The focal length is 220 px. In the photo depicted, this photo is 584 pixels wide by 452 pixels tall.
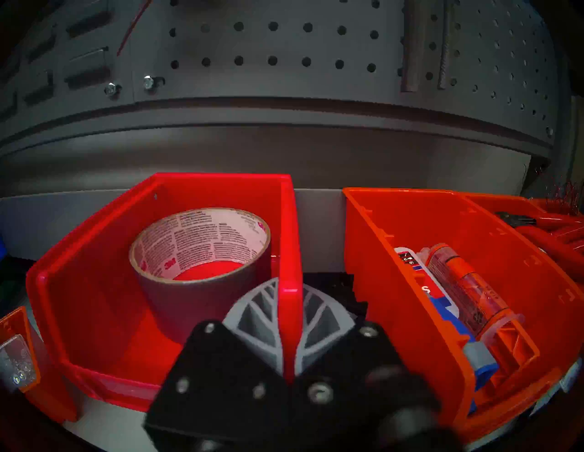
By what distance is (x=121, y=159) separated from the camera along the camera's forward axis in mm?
293

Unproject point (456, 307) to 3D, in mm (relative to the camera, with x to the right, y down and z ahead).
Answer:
(105, 52, 124)

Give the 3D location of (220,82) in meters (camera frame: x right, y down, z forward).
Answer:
(-0.052, -0.109, 0.160)

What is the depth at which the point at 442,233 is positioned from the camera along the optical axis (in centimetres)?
17.5

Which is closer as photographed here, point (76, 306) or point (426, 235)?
point (76, 306)

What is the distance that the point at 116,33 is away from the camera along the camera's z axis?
5.18 inches

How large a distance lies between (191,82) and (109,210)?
113 millimetres

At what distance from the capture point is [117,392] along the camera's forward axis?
0.257ft

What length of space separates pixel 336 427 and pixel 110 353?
12.7cm

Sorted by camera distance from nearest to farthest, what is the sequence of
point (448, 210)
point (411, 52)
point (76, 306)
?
point (76, 306) → point (411, 52) → point (448, 210)

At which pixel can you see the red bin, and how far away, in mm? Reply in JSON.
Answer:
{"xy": [95, 283], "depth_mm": 99}

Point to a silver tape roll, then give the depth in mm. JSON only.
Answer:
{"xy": [201, 252], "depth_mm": 177}

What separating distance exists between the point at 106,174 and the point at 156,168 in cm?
8.8

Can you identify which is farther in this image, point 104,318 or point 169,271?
point 169,271

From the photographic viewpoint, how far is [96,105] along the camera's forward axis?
158 mm

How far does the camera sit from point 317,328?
77mm

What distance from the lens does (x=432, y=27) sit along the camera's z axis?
138mm

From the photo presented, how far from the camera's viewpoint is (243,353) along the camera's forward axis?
5.8cm

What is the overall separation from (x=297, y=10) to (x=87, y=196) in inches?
8.70
